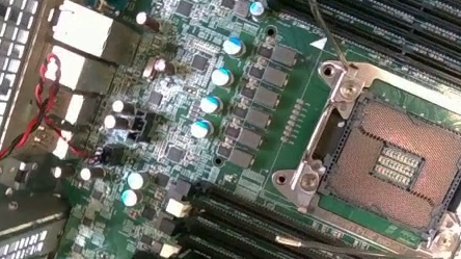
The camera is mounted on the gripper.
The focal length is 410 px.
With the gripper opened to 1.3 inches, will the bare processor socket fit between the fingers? no
